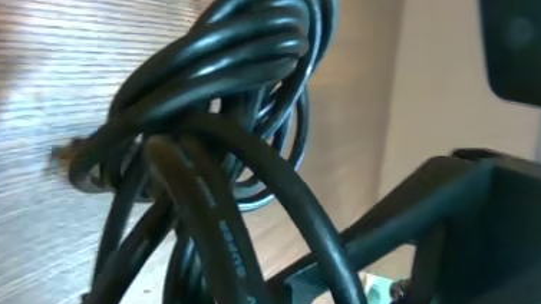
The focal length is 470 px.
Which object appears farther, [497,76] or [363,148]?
[363,148]

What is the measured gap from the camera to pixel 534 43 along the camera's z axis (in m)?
0.116

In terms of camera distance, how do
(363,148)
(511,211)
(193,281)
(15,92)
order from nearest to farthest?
(193,281) < (511,211) < (15,92) < (363,148)

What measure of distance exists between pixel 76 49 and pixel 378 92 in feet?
1.947

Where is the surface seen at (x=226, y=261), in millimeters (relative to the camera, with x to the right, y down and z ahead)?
(-7, 18, 75)

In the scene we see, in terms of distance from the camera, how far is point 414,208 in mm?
123

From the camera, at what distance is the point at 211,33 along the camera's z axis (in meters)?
0.115

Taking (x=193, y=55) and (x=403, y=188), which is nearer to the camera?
(x=193, y=55)

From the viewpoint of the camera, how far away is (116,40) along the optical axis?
0.215 metres

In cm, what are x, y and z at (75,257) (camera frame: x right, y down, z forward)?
(-8.8, 4.8, 20.8)

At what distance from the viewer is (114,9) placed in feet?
0.691

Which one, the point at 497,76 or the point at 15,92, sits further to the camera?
the point at 15,92

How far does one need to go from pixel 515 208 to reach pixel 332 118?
404mm

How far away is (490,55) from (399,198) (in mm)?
47

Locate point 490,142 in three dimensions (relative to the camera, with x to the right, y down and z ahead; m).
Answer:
(0.377, -0.016, 0.791)

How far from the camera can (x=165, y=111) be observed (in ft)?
0.354

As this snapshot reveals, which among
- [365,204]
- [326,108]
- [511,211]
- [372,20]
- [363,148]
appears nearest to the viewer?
[511,211]

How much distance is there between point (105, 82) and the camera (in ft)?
0.695

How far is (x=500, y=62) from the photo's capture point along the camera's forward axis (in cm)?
12.7

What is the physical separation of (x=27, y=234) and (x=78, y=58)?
7.4 centimetres

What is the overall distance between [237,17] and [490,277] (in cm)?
10.6

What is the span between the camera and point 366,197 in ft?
2.583

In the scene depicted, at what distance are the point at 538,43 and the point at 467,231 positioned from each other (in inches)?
2.16
